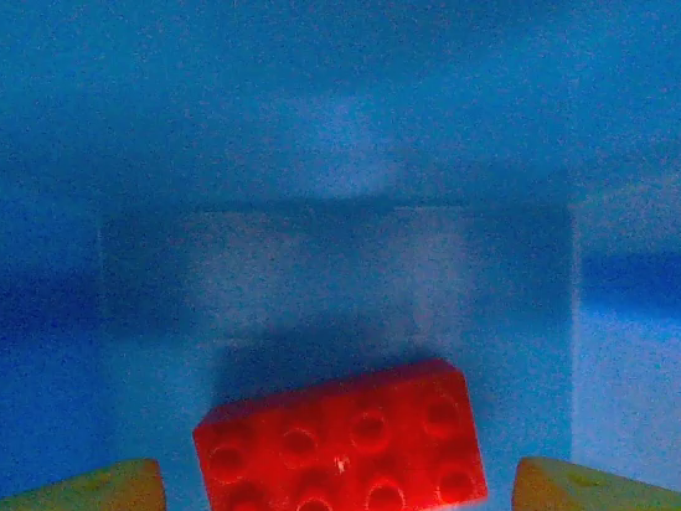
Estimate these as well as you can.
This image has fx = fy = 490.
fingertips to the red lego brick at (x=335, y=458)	16 millimeters
